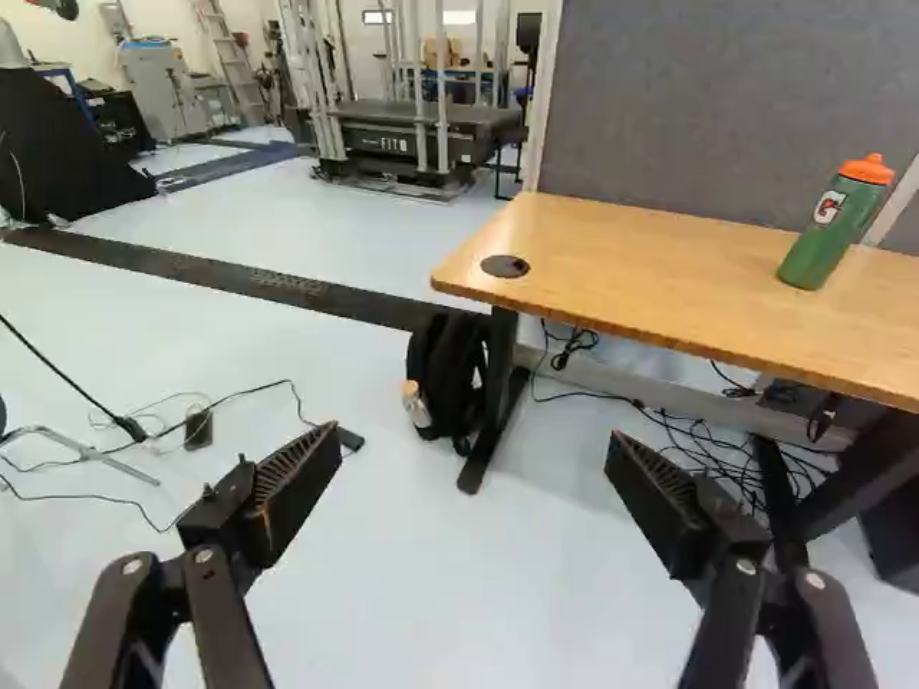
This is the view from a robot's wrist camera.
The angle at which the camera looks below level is 40 deg.
